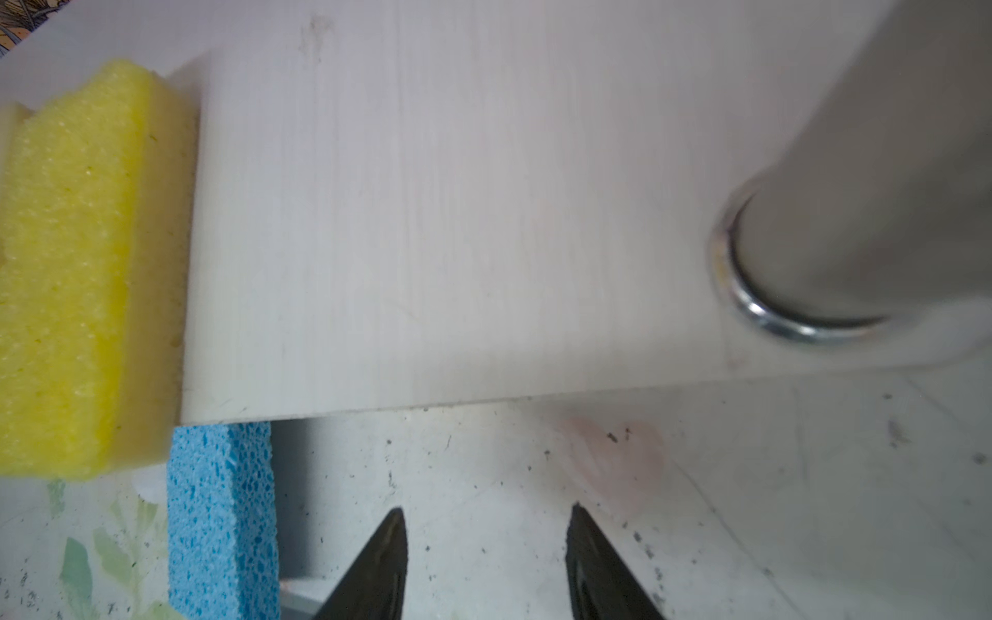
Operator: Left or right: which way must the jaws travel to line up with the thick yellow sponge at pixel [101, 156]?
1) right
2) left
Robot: 2) left
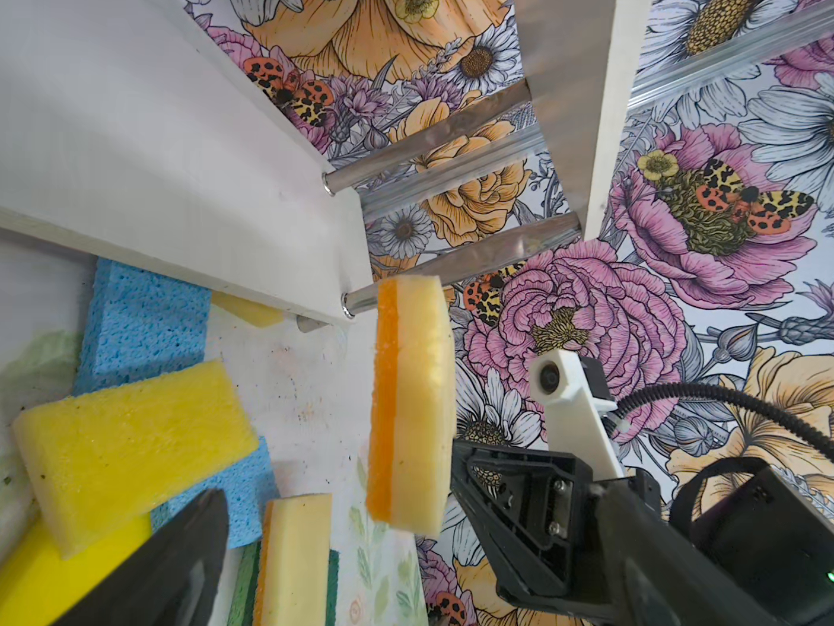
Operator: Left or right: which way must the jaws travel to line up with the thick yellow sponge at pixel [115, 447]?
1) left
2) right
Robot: 1) left
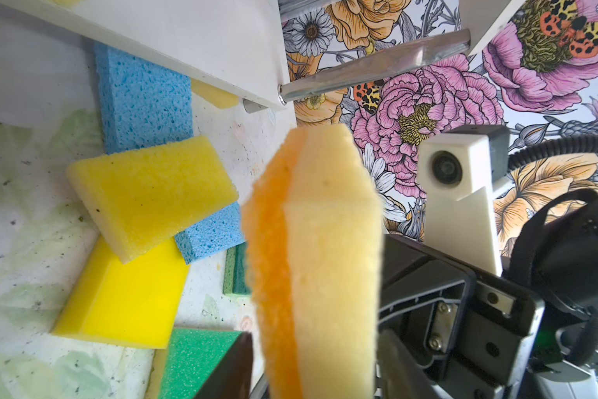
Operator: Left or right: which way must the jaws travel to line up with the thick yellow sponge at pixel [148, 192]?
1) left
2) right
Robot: 1) left
